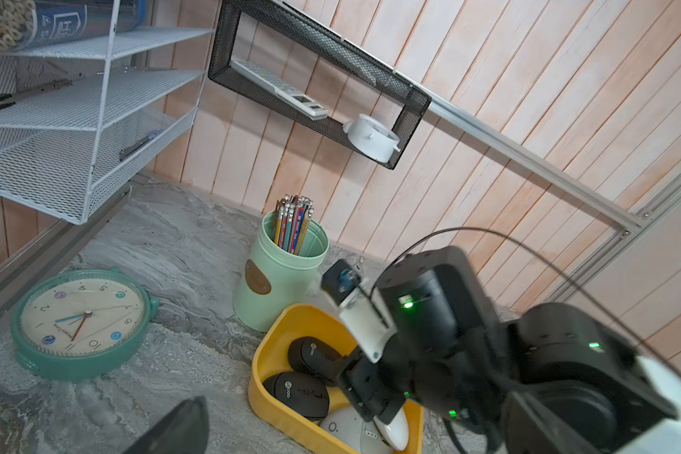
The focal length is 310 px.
**Question:** lateral offset of the black mouse at 296,389 from the end effector's fingertips. (in m) Tell me briefly.
**Answer:** Approximately 0.077 m left.

**Question:** For the next grasp on the white mouse at 346,426, shift left or shift right? Answer in a sentence.
**Answer:** Pretty sure it's left.

**Question:** In the camera's picture, would you move the gripper up or down to point at the white mouse at 346,426? Answer in a sentence.
**Answer:** Shift down, then it points at the white mouse at 346,426.

